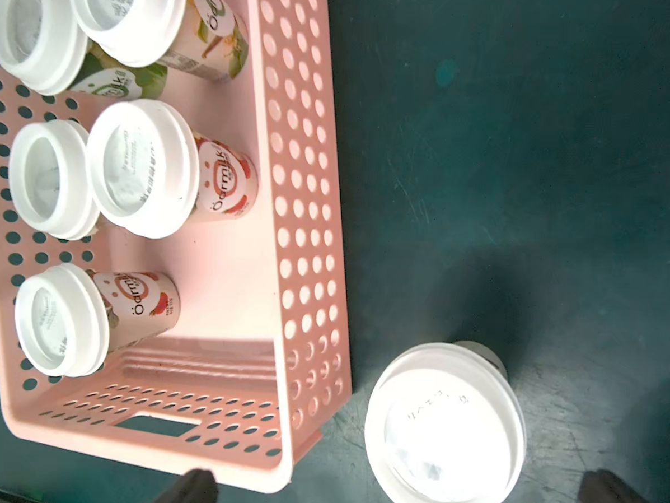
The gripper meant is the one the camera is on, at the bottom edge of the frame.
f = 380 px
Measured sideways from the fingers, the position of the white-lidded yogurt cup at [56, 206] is 224 mm left.
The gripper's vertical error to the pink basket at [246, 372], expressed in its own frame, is 104 mm down.
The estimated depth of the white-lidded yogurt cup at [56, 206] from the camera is 252 mm.
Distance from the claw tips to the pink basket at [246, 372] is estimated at 229 mm.
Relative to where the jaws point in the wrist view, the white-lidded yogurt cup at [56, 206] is 17 mm up.
